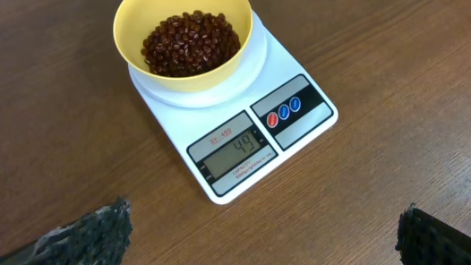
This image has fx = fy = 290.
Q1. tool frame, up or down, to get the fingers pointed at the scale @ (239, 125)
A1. Go down.

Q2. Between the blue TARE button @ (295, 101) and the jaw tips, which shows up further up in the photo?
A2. The blue TARE button @ (295, 101) is further up in the photo.

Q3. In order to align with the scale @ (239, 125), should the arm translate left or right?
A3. My answer: left.

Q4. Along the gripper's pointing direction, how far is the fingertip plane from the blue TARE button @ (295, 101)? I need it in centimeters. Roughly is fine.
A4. That'd be 20 centimeters.

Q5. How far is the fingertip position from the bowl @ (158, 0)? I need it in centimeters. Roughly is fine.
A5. 26 centimeters in a straight line.

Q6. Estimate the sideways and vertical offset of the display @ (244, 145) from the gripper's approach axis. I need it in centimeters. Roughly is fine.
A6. Move 2 centimeters left and 7 centimeters down.

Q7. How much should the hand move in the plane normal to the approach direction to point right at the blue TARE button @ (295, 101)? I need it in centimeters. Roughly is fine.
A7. It's 3 centimeters right and 4 centimeters down.

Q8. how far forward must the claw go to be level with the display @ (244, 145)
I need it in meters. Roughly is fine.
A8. Estimated 0.17 meters.

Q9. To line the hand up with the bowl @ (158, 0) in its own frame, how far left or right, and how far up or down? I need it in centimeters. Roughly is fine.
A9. Move the gripper 11 centimeters left and 5 centimeters up.

